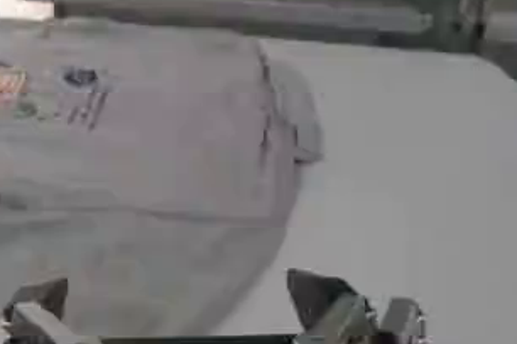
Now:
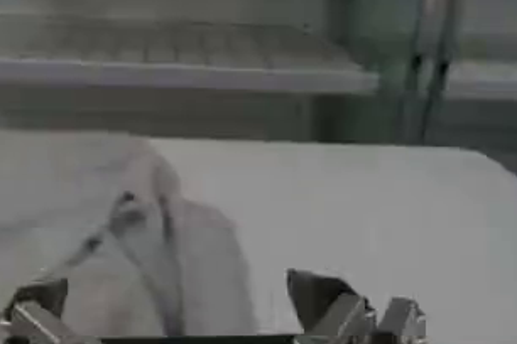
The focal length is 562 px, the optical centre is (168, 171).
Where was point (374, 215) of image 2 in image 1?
[390, 81]
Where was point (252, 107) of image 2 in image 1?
hidden
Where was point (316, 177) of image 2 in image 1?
[357, 62]
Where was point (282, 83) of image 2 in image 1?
[346, 21]
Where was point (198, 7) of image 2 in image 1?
out of view
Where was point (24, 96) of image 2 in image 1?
hidden
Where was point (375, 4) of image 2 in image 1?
out of view
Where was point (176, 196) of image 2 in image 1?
[264, 64]
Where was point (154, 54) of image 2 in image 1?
out of view
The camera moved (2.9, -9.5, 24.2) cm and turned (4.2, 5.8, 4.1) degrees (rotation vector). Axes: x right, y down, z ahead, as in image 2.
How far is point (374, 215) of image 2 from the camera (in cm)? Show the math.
Same point in image 1: (390, 81)
Lens distortion: small
Without the rotation = (390, 81) rotated by (-4.2, -5.8, -4.1) degrees = (320, 112)
Shift in y = 112 − 215 = -103 px
Pixels from centre = 112 − 171 = -59 px
Depth = (focal length × move down − pixels from centre × move ahead) ÷ shift = (562 × (-9.5) − (-59) × 24.2) ÷ (-103) = (-5339 − (-1427.8)) ÷ (-103) = -3911.2 ÷ (-103) = 38.0 cm
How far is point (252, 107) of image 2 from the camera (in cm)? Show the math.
Same point in image 1: hidden, so can't triangulate
Depth ≈ 137.7 cm
